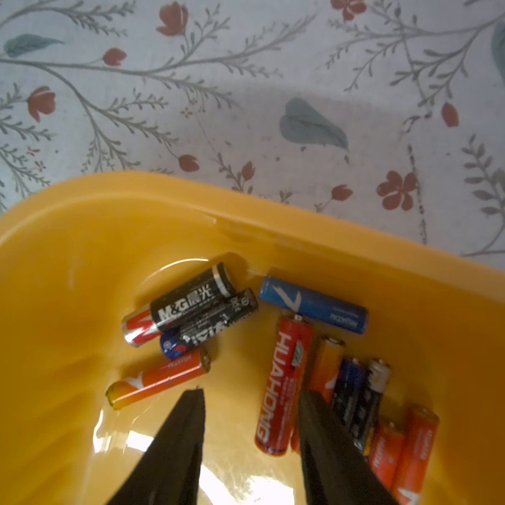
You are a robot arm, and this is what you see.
Lateral offset, tool tip to the small cylindrical batteries? (in cm) Answer: Left 2 centimeters
Does the TCP fall short of the small cylindrical batteries after 2 centimeters along its heading? (Y/N) Answer: Y
Left of the end effector or right of it, where's the red battery? Answer: Right
